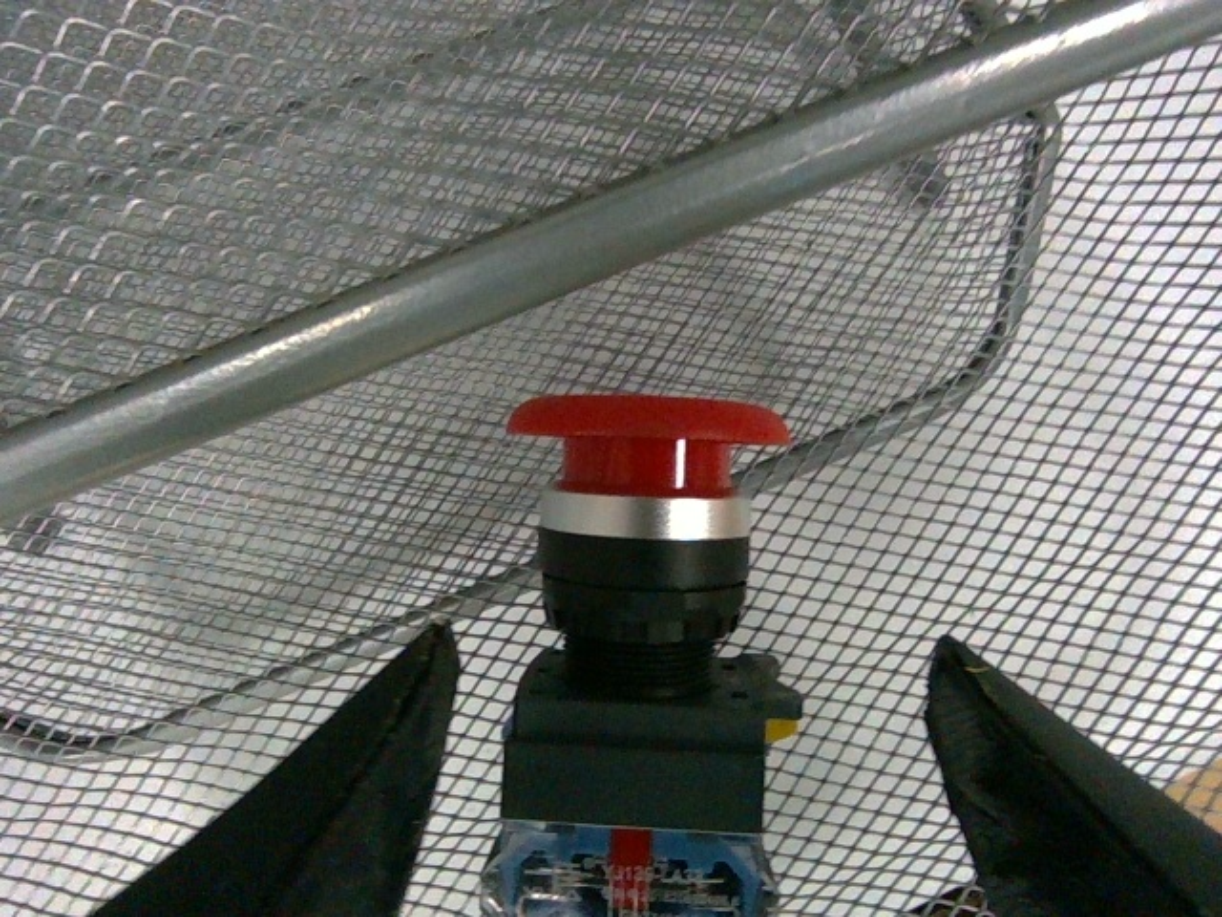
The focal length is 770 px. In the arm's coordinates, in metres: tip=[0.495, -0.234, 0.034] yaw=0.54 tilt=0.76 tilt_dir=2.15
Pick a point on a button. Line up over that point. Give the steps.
Button: at (648, 575)
Going straight down, the gripper lands at: (677, 630)
Gap right in the picture ≈ -0.003 m
Gap up in the picture ≈ 0.007 m
Picture right, in the arm's axes = (cos(yaw), sin(yaw)) = (cos(0.54), sin(0.54)) = (0.858, 0.514)
Picture up, in the arm's axes = (-sin(yaw), cos(yaw)) = (-0.514, 0.858)
Move = gap right · picture right + gap up · picture up = -0.003 · (0.858, 0.514) + 0.007 · (-0.514, 0.858) = (-0.006, 0.004) m
New position = tip + move = (0.495, -0.234) + (-0.006, 0.004) = (0.489, -0.230) m
Length of the move = √((-0.006)² + 0.004²) = 0.007 m
Lined up before the move (within 0.02 m)? 0.007 < 0.02, so yes
